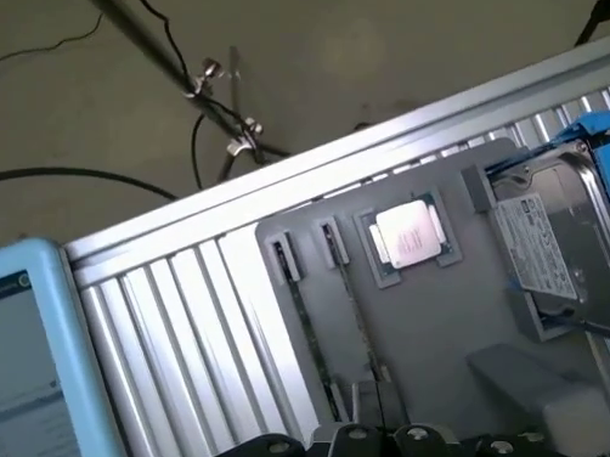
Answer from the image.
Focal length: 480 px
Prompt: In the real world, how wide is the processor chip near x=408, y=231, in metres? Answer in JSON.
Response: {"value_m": 0.048}

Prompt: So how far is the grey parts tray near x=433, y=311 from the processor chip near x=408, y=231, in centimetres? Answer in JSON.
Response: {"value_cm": 6.3}

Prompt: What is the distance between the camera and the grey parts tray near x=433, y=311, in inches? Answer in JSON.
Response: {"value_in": 13.9}

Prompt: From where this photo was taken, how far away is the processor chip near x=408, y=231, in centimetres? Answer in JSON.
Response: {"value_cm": 34.3}

